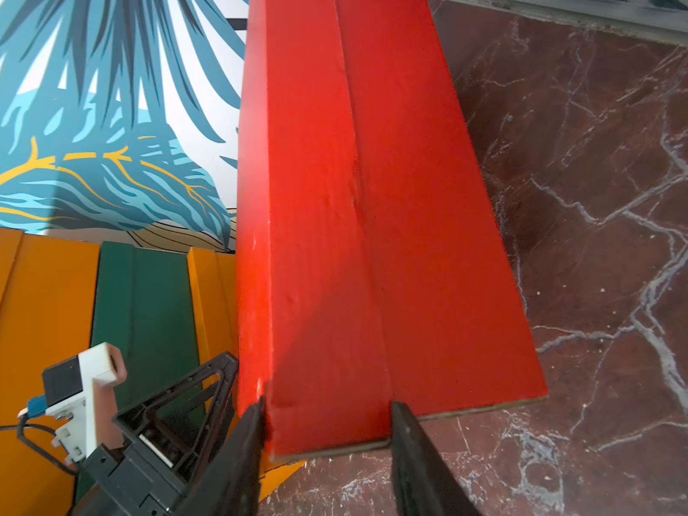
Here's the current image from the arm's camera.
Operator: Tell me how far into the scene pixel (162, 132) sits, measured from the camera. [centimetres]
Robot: 43.6 centimetres
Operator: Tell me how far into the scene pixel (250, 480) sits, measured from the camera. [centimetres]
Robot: 7.8 centimetres
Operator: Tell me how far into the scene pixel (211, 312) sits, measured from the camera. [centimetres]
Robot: 40.8 centimetres
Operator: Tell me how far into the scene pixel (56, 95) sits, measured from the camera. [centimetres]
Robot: 35.4 centimetres
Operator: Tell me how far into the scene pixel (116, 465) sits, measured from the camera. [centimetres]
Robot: 17.8 centimetres
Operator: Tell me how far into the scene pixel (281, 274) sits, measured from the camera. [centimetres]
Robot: 10.1 centimetres
